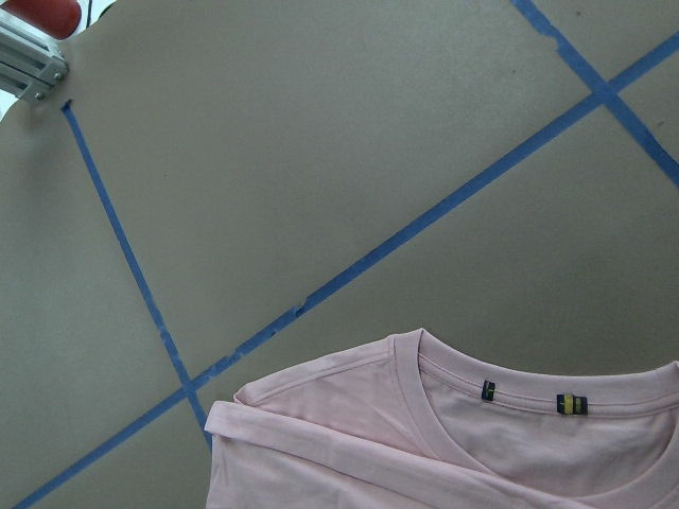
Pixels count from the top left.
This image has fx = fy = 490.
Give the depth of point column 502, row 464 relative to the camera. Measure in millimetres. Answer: 321 millimetres
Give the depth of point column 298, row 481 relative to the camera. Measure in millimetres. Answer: 374 millimetres
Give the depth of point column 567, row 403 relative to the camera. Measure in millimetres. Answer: 308 millimetres
